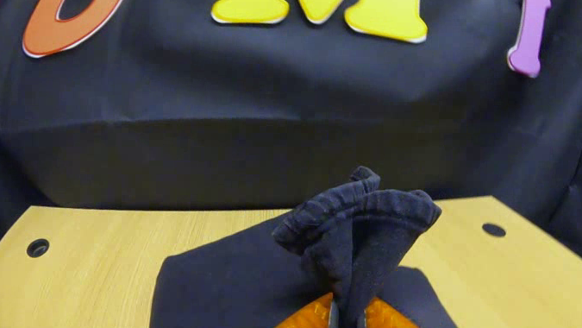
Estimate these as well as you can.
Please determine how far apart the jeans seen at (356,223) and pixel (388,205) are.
0.7 in.
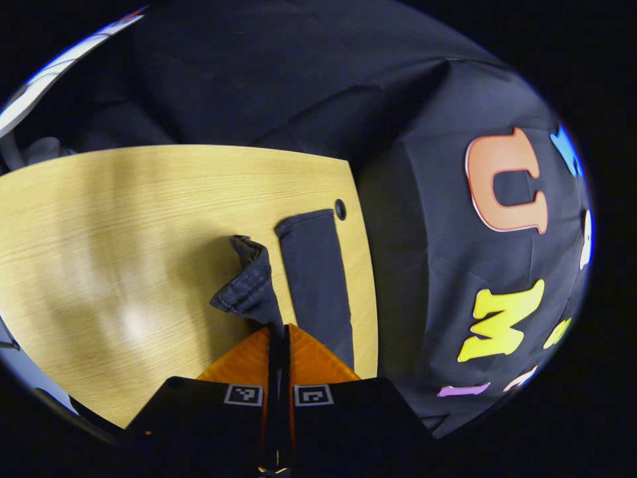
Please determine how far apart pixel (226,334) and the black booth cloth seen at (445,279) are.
23.0 in.
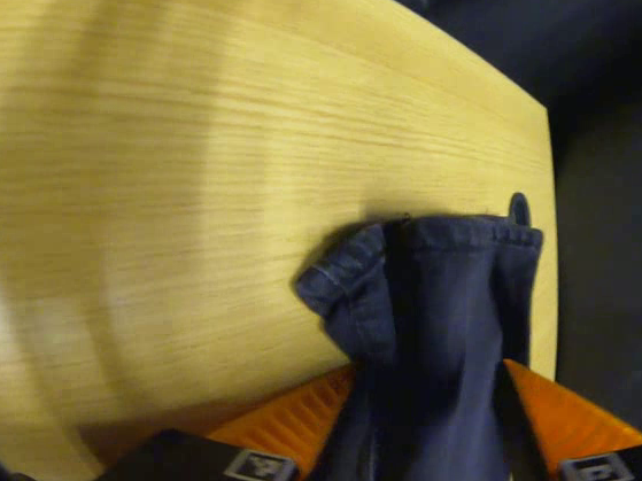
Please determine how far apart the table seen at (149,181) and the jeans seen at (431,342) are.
5.0 in.
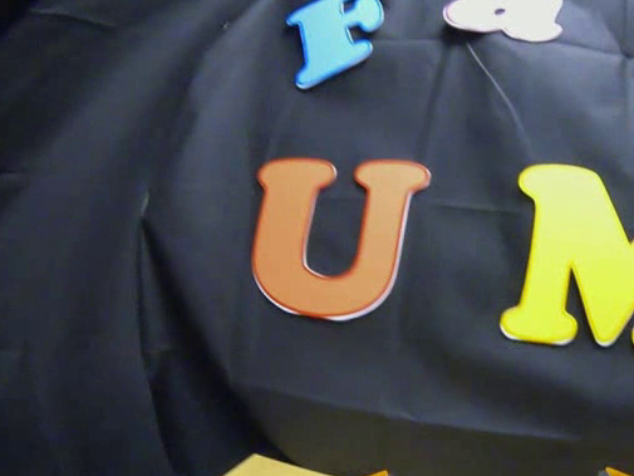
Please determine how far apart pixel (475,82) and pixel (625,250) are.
13.0 in.
